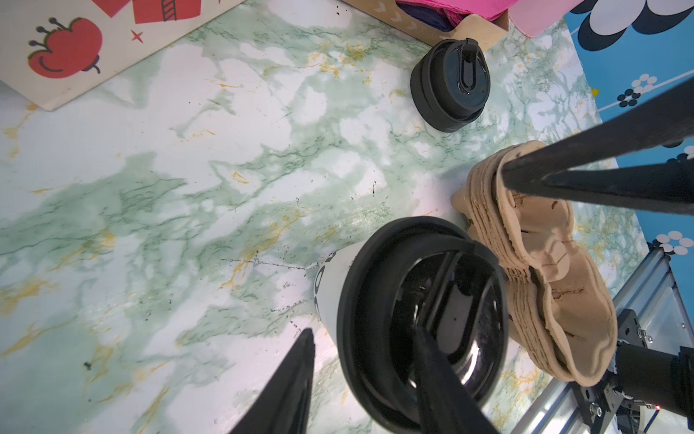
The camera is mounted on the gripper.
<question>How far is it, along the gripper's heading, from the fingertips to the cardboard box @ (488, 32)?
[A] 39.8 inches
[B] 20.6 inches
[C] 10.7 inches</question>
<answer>C</answer>
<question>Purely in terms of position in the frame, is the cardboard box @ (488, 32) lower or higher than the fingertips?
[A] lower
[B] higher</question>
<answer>B</answer>
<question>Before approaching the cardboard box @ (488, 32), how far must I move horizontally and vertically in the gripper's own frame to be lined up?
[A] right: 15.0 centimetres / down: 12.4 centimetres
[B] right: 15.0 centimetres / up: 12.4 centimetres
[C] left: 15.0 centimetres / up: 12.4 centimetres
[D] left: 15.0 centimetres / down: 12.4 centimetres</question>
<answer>B</answer>
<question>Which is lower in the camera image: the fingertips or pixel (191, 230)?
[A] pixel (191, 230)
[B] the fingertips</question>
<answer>B</answer>
